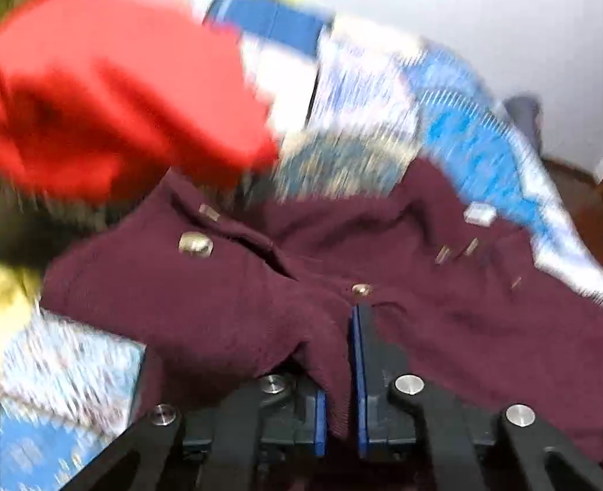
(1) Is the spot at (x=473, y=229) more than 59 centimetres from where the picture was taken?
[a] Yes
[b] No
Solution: [b]
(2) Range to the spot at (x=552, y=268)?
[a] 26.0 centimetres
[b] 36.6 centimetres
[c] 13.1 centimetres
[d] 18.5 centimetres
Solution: [b]
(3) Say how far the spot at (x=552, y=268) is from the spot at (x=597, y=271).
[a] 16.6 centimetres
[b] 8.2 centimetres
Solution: [a]
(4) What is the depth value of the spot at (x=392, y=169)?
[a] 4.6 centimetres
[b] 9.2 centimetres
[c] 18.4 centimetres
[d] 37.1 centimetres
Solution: [d]
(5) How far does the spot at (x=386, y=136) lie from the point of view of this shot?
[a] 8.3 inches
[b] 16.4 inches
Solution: [b]
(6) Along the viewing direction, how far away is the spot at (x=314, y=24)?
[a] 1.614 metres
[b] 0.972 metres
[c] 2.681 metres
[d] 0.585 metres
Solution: [d]
